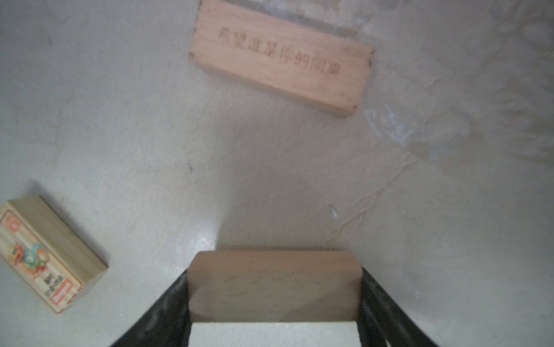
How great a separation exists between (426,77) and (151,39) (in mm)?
133

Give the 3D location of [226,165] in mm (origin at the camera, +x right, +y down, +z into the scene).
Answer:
(-25, -3, 102)

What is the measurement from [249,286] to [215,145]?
0.211ft

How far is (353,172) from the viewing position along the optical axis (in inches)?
3.80

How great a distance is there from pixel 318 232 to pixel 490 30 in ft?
0.369

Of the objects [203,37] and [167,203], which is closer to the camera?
[203,37]

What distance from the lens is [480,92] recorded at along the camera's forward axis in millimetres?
87

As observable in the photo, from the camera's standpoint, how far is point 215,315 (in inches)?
3.27

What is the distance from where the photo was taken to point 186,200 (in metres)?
0.107

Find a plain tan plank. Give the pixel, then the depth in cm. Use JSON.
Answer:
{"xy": [273, 288], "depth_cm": 8.2}

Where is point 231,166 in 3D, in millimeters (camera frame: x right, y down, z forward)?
(-22, -2, 102)

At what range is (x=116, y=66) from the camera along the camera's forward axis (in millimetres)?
102

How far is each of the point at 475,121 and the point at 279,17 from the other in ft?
0.329

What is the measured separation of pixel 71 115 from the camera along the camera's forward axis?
0.108 m

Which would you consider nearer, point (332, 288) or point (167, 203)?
point (332, 288)

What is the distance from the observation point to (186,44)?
0.316 feet

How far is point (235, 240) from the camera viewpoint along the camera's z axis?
10.8 cm
